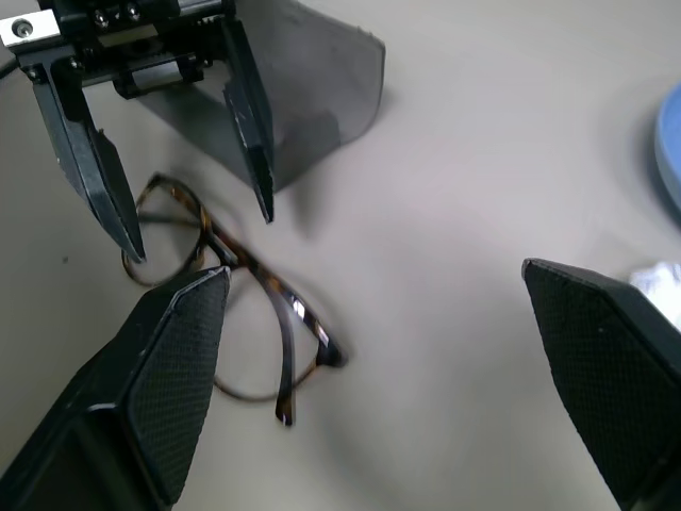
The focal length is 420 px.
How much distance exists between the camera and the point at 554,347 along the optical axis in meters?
0.09

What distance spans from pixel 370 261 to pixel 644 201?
0.14 meters

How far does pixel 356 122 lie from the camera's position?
0.25m

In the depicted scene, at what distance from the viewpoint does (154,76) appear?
0.17 metres

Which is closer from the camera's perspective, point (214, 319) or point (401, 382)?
point (214, 319)

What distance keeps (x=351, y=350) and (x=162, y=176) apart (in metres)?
0.14

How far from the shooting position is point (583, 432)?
0.250 ft

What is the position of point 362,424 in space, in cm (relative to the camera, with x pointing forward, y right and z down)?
(14.8, 0.9, 6.1)

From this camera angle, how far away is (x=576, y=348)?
7.8 cm

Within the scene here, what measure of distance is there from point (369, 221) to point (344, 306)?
0.05 metres

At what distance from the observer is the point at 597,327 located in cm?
7.2

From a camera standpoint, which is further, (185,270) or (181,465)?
(185,270)

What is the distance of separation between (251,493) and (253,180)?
4.39 inches

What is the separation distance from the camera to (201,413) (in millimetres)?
78

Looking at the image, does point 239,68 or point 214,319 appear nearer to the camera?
point 214,319

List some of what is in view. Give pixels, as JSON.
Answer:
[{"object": "open grey case", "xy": [318, 97]}]

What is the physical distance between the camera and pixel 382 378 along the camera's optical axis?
15.8cm

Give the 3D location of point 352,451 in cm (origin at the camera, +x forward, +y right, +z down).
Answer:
(14.3, 0.5, 6.8)
